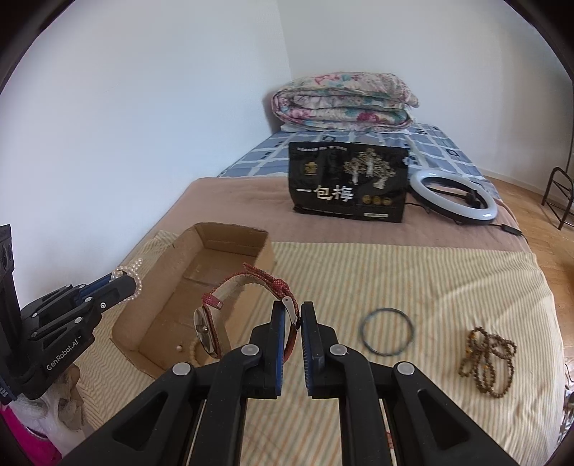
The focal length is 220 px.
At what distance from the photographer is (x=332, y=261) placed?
1.156ft

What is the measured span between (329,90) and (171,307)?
3.562 ft

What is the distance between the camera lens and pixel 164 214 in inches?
22.97

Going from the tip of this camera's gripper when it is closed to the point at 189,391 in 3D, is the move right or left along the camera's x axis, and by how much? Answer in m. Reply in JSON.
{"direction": "left", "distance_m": 0.032}

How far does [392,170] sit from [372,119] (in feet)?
2.53

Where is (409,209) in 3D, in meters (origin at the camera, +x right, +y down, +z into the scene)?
(0.266, -0.088, 0.428)

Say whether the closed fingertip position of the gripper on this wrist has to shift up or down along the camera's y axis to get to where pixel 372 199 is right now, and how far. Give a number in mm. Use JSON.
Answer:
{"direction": "up", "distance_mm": 130}

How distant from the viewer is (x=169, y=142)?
0.54 meters

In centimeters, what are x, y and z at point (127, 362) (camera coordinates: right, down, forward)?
(-26.5, 18.7, 25.5)

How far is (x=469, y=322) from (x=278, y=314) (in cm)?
29.7

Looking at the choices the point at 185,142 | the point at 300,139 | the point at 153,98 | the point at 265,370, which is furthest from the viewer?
the point at 300,139

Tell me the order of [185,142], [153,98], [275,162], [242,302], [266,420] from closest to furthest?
[266,420] → [242,302] → [153,98] → [185,142] → [275,162]

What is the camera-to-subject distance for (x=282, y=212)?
483 millimetres

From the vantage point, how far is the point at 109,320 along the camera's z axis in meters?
0.32

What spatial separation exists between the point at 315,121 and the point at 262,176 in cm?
58.4

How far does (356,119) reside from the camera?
92.6 cm

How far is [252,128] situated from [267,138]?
15.4 centimetres

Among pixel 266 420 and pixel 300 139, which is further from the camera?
pixel 300 139

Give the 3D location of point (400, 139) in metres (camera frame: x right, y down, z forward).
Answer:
(0.524, -0.514, 0.843)

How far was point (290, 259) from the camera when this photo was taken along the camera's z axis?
0.37m

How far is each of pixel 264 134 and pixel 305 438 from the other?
1200 mm

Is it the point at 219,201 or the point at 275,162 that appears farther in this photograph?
the point at 275,162

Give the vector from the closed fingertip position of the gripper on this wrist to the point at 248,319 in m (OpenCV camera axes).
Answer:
(-0.057, 0.061, 0.163)

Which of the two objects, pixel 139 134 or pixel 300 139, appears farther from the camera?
pixel 300 139

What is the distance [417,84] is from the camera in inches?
37.74

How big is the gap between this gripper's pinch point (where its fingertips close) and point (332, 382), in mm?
69

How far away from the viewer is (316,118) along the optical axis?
974mm
